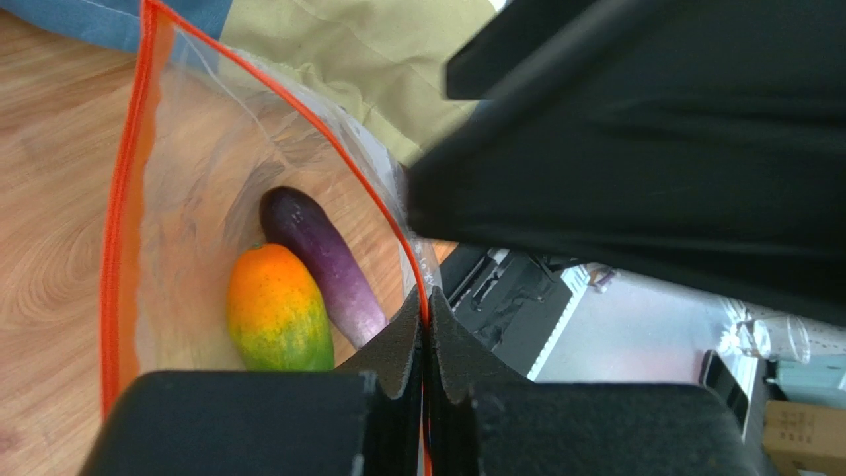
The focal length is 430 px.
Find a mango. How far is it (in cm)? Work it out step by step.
Pixel: (277, 321)
Edge pixels: (227, 310), (324, 305)
Apparent size = √((324 - 227)² + (310 - 305)²) = 97 px
True size ≈ 5.8 cm
Distance = focal length × true size / apparent size = 430 × 5.8 / 97 = 25.7 cm
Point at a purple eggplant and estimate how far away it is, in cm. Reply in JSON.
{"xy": [298, 227], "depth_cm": 29.1}
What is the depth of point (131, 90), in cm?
29.0
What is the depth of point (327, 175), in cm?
37.1
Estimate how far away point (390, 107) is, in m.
0.345
